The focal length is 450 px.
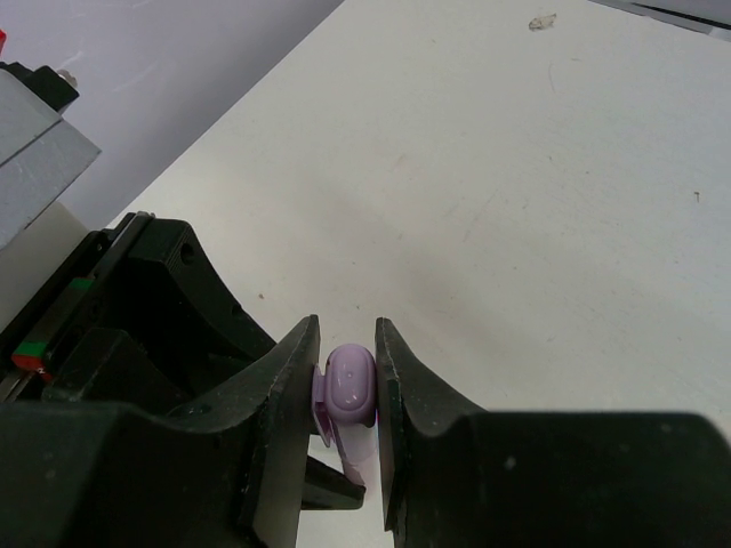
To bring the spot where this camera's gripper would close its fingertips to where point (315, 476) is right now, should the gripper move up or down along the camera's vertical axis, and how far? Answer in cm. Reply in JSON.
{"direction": "down", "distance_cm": 5.5}

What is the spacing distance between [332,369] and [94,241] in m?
0.083

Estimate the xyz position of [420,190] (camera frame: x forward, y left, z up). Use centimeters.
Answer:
(44.2, -5.4, 9.0)

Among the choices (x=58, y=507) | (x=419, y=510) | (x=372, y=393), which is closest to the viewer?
(x=58, y=507)

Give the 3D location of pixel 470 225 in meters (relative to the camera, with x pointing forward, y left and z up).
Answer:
(0.413, -0.096, 0.051)

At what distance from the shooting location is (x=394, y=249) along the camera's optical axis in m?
0.425

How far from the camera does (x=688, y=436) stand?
0.107 ft

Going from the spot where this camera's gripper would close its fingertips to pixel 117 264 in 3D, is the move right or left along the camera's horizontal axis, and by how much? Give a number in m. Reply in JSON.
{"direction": "left", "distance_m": 0.069}

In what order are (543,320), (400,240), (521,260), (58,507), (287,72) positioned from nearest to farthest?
(58,507), (543,320), (521,260), (400,240), (287,72)

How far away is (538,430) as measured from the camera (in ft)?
0.108

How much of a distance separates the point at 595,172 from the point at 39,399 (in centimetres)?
42.8

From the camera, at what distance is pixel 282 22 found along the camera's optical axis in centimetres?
63.3

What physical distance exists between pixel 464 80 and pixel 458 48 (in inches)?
1.95

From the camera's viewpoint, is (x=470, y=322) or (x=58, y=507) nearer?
(x=58, y=507)

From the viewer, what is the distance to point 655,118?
40.4 centimetres

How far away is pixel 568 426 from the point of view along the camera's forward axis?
0.108 ft

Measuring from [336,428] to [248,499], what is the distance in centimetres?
6.0

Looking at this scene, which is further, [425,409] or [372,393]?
[372,393]

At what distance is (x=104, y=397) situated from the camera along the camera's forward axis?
0.111 m

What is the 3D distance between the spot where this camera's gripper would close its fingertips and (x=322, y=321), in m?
0.271

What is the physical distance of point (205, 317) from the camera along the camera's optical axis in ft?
0.495

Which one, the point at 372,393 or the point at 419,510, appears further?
the point at 372,393

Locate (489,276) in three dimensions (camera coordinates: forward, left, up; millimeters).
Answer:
(390, -108, 3)

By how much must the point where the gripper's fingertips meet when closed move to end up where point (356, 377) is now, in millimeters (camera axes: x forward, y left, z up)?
(-29, -4, -9)

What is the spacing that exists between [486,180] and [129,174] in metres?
0.469

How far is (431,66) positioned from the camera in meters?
0.501

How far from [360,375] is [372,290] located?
11.62 inches
